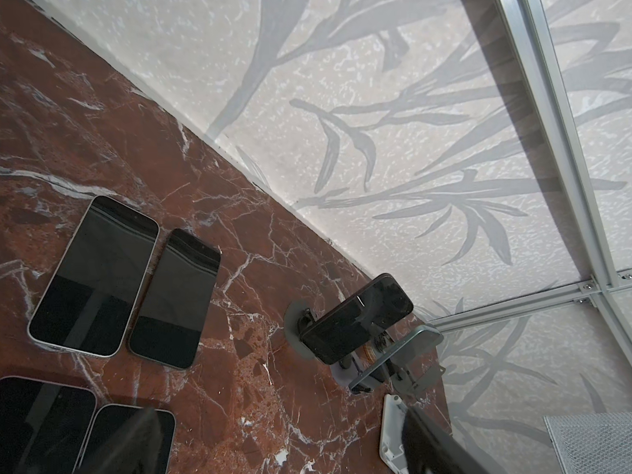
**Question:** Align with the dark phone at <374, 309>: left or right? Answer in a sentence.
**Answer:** To line up with the dark phone at <374, 309>, the gripper must shift right.

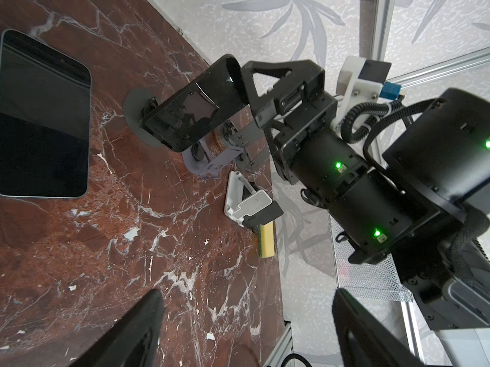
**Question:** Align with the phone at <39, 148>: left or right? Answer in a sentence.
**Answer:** To line up with the phone at <39, 148>, the gripper must shift left.

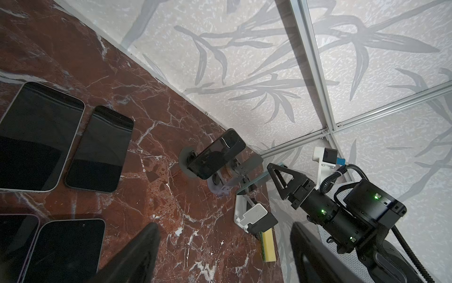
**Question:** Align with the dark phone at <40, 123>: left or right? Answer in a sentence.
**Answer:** To line up with the dark phone at <40, 123>, the gripper must shift left.

